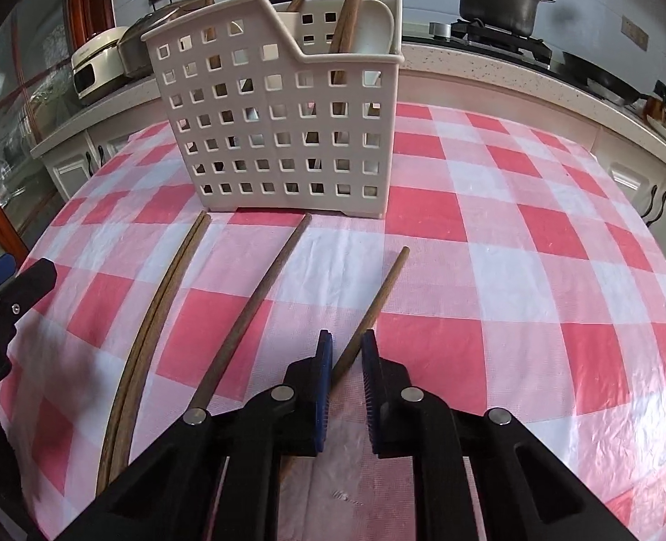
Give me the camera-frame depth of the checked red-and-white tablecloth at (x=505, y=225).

About 18 cm from the camera.

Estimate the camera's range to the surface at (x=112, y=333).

14 cm.

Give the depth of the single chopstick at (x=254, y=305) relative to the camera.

15 cm or so.

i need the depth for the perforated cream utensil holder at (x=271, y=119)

It's roughly 14 cm from the lens.

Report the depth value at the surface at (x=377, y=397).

Estimated at 8 cm.

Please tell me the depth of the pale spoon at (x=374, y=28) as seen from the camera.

13 cm or so.

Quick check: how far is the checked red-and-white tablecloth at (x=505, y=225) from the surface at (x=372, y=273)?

11 cm or so.

